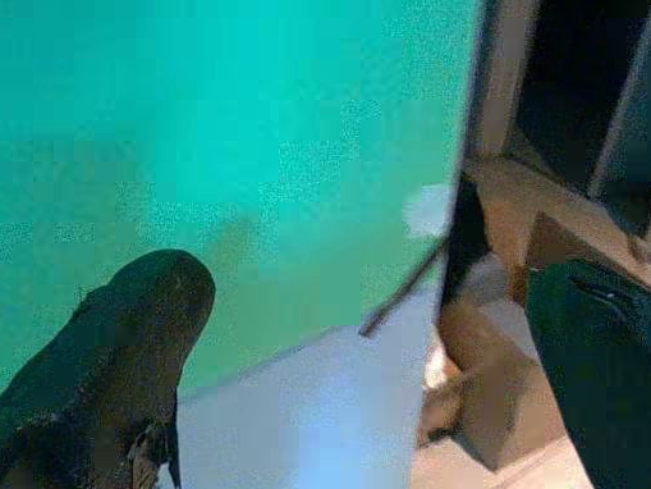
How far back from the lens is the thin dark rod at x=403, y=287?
About 42.9 cm.
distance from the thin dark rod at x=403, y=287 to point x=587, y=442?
About 34.6 cm.
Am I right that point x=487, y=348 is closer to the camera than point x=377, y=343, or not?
No.
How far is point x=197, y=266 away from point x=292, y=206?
About 21.6 cm.
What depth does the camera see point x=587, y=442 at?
About 8.4 cm.
